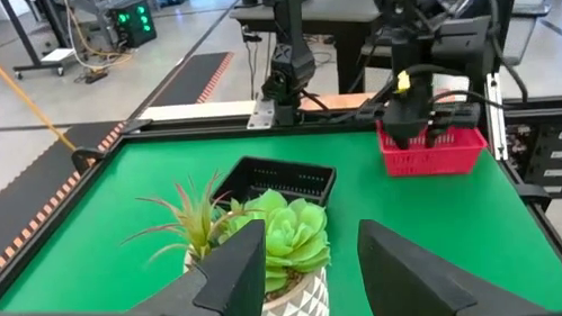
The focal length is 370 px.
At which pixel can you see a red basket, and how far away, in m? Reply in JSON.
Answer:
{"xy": [438, 153], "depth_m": 0.566}

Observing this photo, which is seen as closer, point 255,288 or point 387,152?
point 255,288

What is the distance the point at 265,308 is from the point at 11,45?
606.1 cm

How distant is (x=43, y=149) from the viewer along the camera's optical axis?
2.643m

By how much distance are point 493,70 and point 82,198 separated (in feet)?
2.529

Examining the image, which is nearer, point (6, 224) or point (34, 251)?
point (34, 251)

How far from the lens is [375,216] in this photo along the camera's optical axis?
1.741 feet

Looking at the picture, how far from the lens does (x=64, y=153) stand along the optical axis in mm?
2557

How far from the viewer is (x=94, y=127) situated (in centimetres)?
288.3

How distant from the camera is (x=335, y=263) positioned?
468mm

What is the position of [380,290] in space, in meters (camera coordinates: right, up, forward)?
(0.024, -0.032, 0.086)

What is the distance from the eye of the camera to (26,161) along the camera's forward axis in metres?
2.530

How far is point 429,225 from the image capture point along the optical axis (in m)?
0.504

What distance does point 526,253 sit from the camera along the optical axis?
1.465ft

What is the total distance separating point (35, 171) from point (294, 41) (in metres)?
2.423

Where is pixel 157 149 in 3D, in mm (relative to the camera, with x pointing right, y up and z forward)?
(-263, 19, 771)

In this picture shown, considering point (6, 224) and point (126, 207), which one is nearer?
point (126, 207)

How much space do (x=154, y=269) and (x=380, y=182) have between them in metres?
0.367
